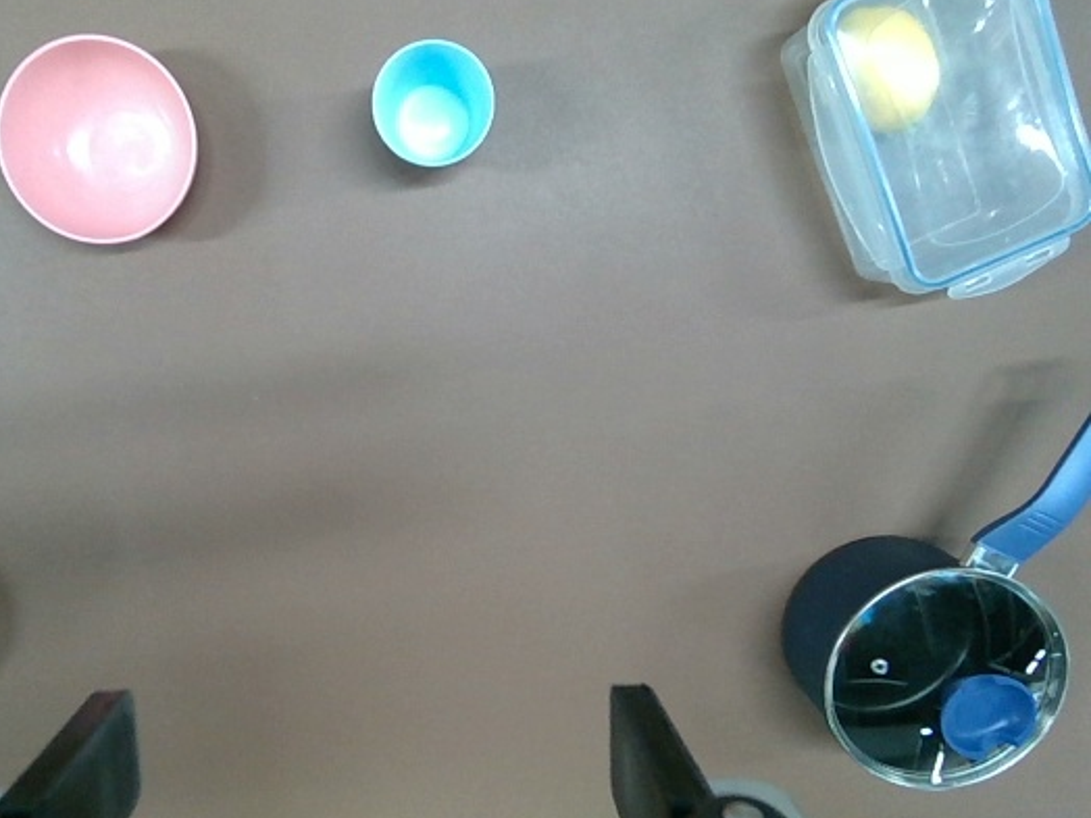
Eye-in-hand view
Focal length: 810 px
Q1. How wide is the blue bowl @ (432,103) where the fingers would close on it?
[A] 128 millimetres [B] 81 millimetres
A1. [B]

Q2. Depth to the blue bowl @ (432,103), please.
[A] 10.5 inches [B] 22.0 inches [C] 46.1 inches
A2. [B]

